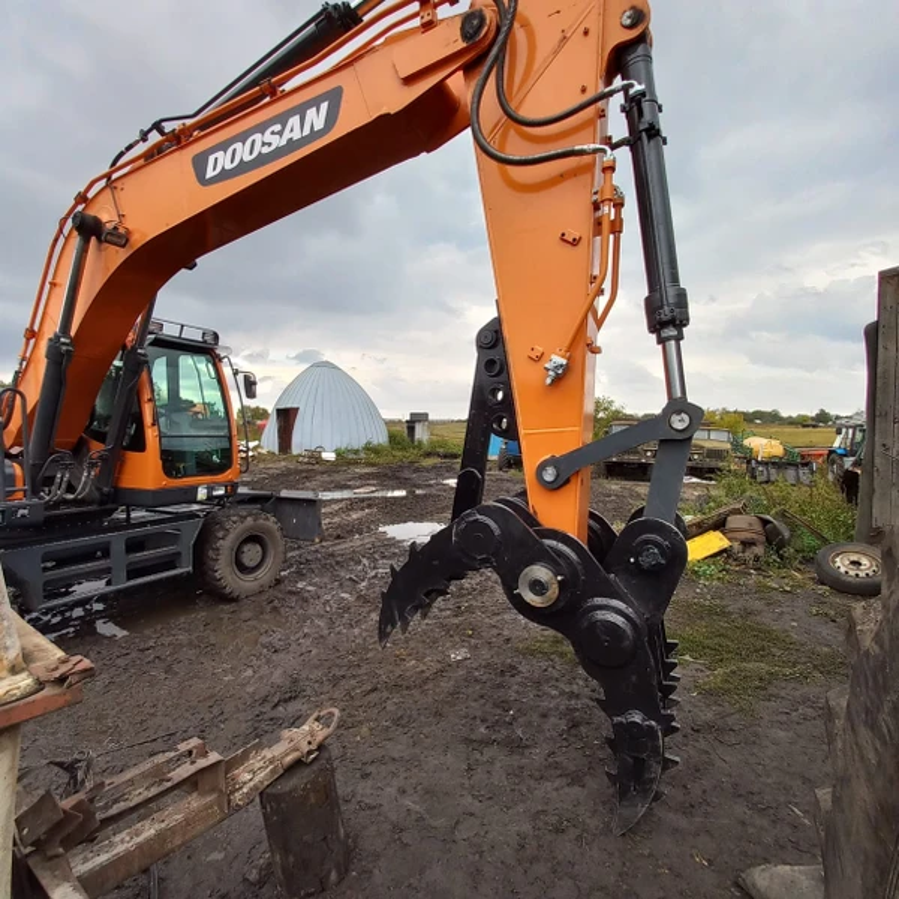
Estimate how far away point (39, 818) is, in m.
1.395
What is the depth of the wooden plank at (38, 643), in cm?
122.7
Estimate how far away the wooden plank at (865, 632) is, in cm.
131.7
